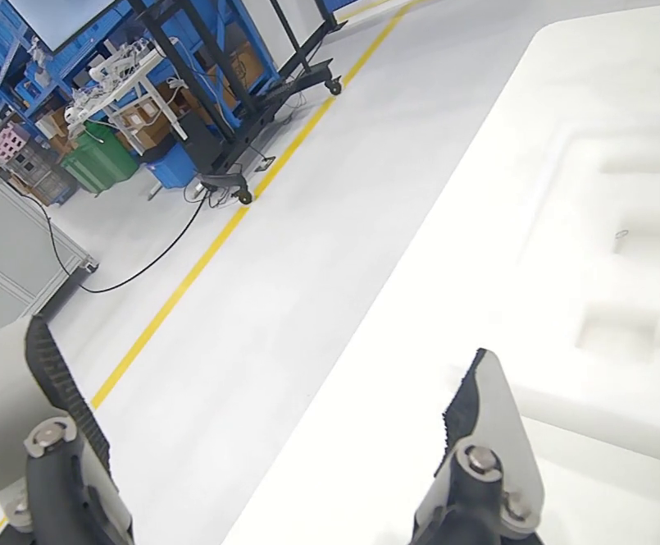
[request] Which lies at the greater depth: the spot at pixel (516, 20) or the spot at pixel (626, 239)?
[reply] spot at pixel (516, 20)
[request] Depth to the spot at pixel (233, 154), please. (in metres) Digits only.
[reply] 2.37
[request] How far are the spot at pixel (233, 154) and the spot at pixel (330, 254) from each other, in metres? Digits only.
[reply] 1.18
